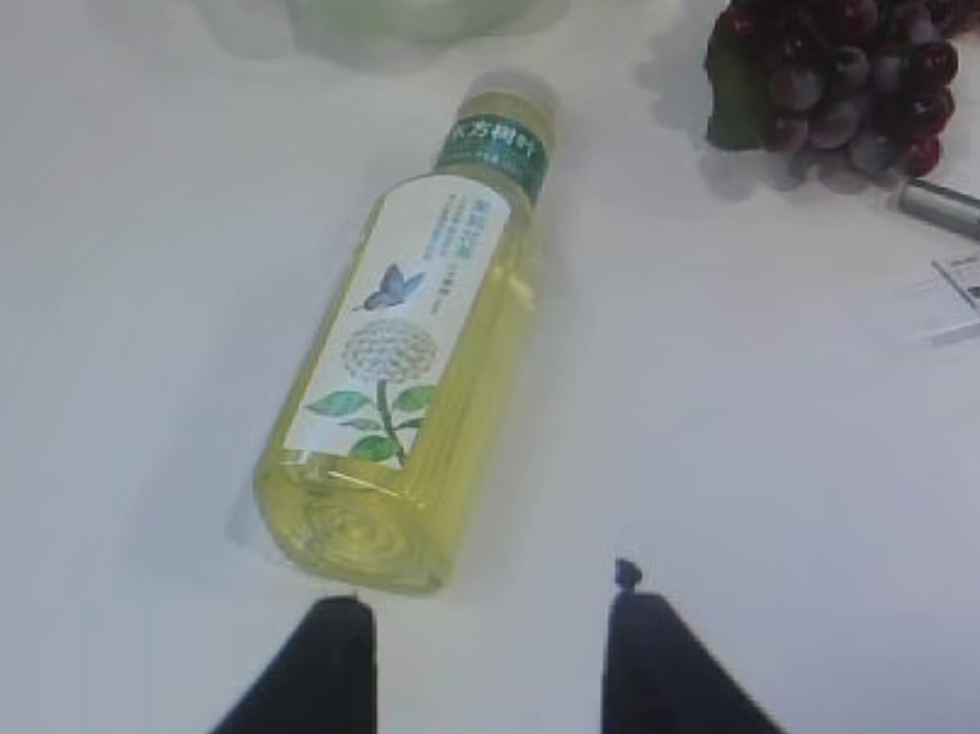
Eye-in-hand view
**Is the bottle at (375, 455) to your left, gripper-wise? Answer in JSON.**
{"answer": true}

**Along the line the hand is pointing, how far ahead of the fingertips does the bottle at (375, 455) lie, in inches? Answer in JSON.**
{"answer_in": 8.3}

